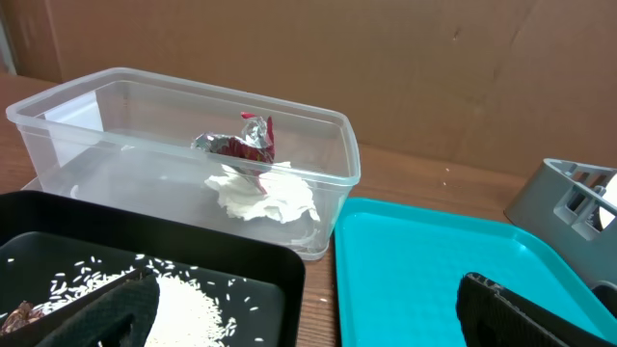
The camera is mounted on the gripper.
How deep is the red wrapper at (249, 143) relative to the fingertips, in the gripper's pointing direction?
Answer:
170 mm in the pointing direction.
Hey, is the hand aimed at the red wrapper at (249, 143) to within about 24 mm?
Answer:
nope
